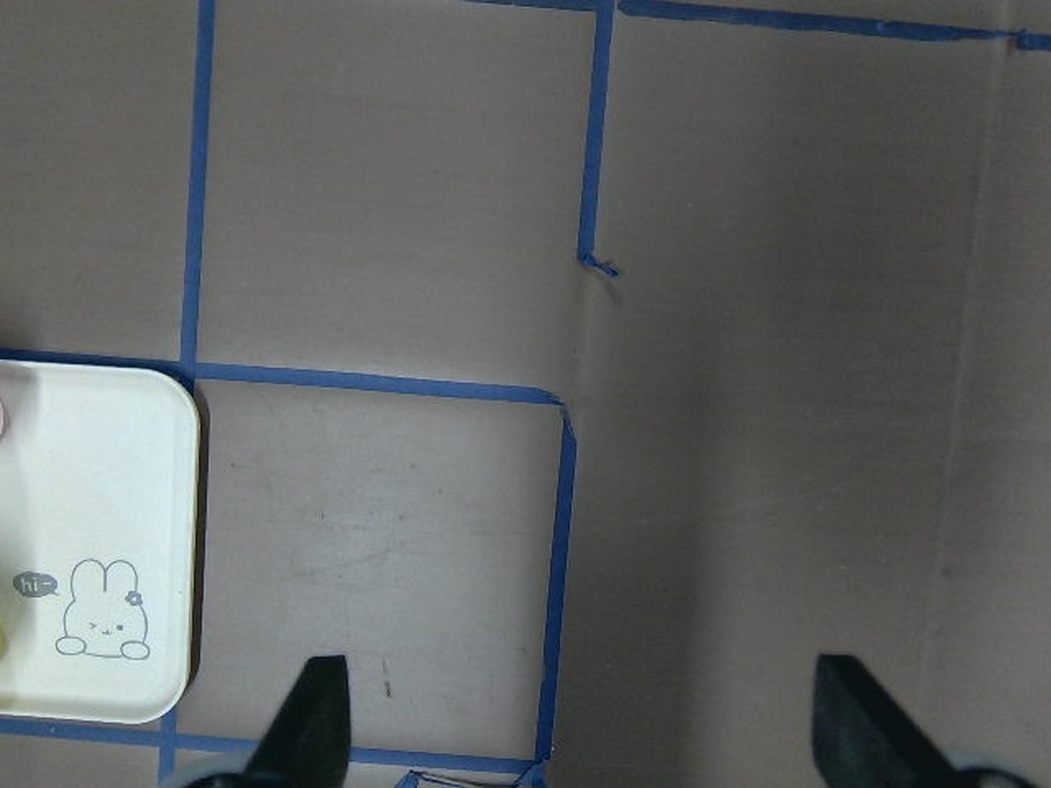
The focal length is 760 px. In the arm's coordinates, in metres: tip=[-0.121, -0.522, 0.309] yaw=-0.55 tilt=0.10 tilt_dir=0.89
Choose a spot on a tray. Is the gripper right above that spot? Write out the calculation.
Tray: at (96, 439)
Spot straight below the gripper: (547, 481)
Offset right in the image ≈ -0.281 m
Offset up in the image ≈ 0.033 m
Image right, in the arm's axes = (cos(yaw), sin(yaw)) = (cos(-0.55), sin(-0.55)) = (0.853, -0.523)
Image up, in the arm's axes = (-sin(yaw), cos(yaw)) = (0.523, 0.853)
Move = offset right * image right + offset up * image up = -0.281 * (0.853, -0.523) + 0.033 * (0.523, 0.853) = (-0.222, 0.175) m
New position = tip + move = (-0.121, -0.522) + (-0.222, 0.175) = (-0.343, -0.347) m
Length of the move = sqrt((-0.222)^2 + 0.175^2) = 0.283 m
Lined up (within 0.02 m)? 0.283 >= 0.02, so no
